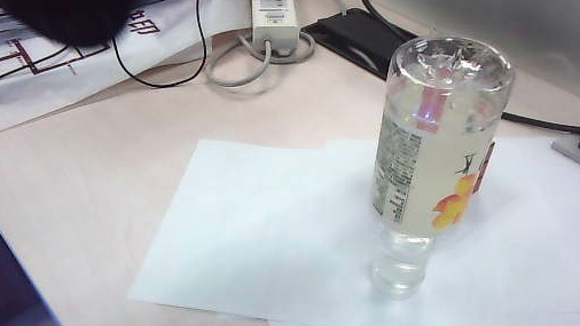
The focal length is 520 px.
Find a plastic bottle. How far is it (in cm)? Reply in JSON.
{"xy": [433, 150], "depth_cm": 29.1}
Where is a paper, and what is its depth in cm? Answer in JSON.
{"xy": [272, 231], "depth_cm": 47.0}
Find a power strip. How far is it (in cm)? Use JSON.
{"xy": [276, 9], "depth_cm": 67.3}
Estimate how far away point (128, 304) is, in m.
0.419
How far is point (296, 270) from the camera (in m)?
0.439
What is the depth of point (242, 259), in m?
0.449
